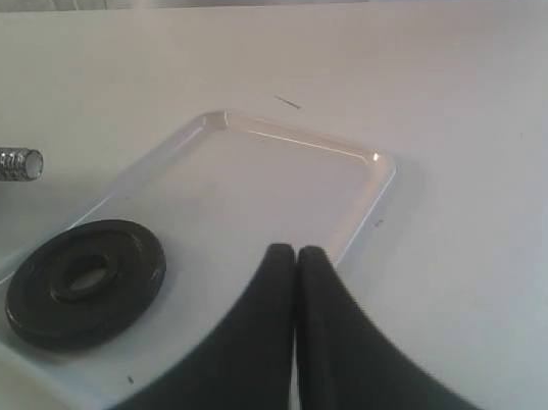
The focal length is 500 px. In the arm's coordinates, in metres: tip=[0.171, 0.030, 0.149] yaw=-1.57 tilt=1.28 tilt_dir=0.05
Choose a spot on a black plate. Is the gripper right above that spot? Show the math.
Black plate: at (85, 283)
Going straight down, the gripper lands: below the picture
Error right in the picture ≈ -0.154 m
Error up in the picture ≈ 0.128 m
Picture right, in the arm's axes = (cos(yaw), sin(yaw)) = (cos(-1.57), sin(-1.57)) = (0.001, -1.000)
Picture up, in the arm's axes = (-sin(yaw), cos(yaw)) = (1.000, 0.001)
Move = error right * picture right + error up * picture up = -0.154 * (0.001, -1.000) + 0.128 * (1.000, 0.001) = (0.128, 0.154) m
Target = tip + move = (0.171, 0.030) + (0.128, 0.154) = (0.299, 0.184) m
Length of the move = sqrt(0.128^2 + 0.154^2) = 0.200 m
Lined up (within 0.02 m)? 0.200 >= 0.02, so no
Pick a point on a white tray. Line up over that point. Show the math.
White tray: at (307, 150)
Going straight down, the gripper lands: below the picture
Error right in the picture ≈ -0.008 m
Error up in the picture ≈ 0.254 m
Picture right, in the arm's axes = (cos(yaw), sin(yaw)) = (cos(-1.57), sin(-1.57)) = (0.001, -1.000)
Picture up, in the arm's axes = (-sin(yaw), cos(yaw)) = (1.000, 0.001)
Move = error right * picture right + error up * picture up = -0.008 * (0.001, -1.000) + 0.254 * (1.000, 0.001) = (0.254, 0.008) m
Target = tip + move = (0.171, 0.030) + (0.254, 0.008) = (0.425, 0.038) m
Length of the move = sqrt(0.254^2 + 0.008^2) = 0.254 m
Lined up before moving (within 0.02 m)? 0.254 >= 0.02, so no
